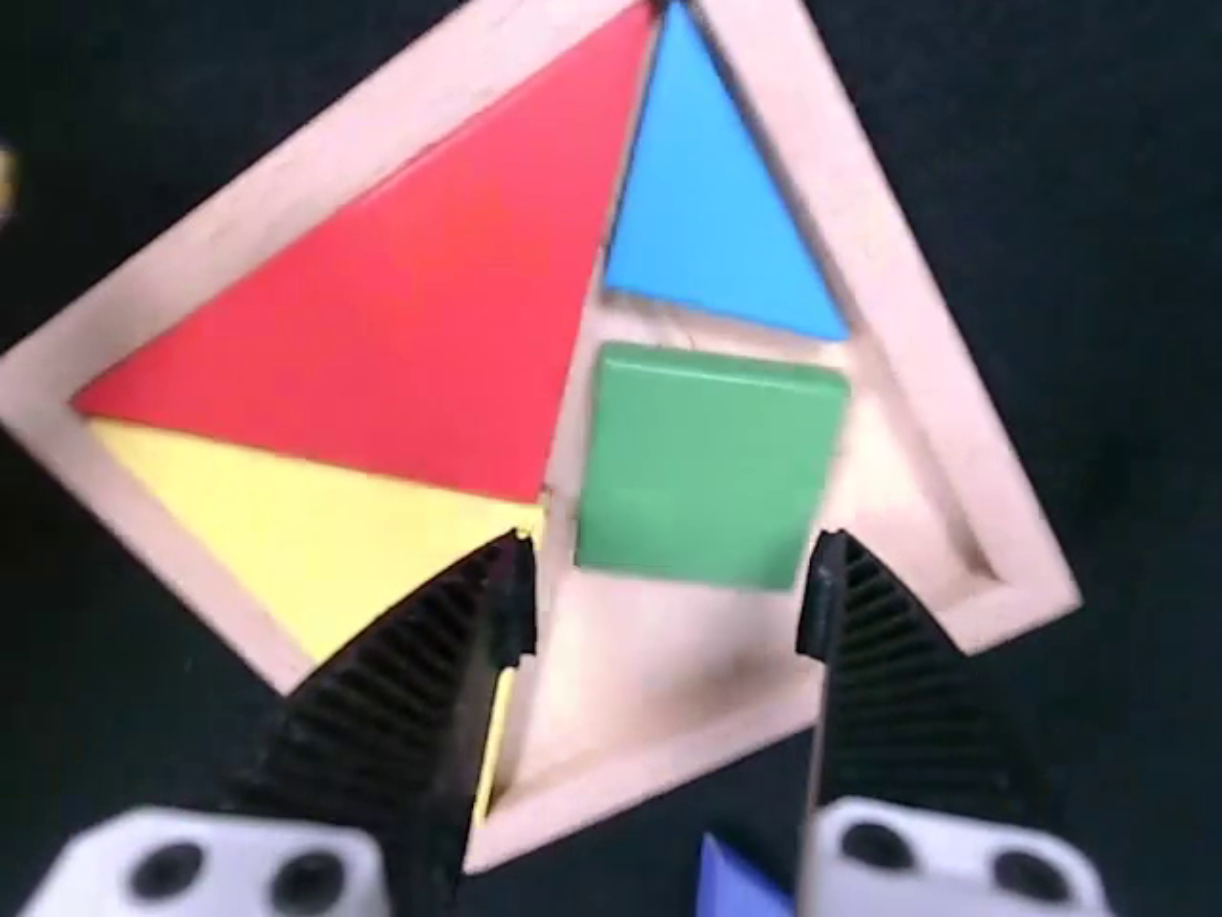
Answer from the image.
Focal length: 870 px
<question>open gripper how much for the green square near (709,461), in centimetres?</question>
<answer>3.9 cm.</answer>
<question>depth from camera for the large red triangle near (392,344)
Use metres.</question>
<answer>0.132 m.</answer>
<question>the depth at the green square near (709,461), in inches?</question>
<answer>5.4 in.</answer>
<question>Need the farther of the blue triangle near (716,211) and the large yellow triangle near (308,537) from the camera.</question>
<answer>The large yellow triangle.</answer>
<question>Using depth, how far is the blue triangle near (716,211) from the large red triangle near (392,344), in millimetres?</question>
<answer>52 mm.</answer>
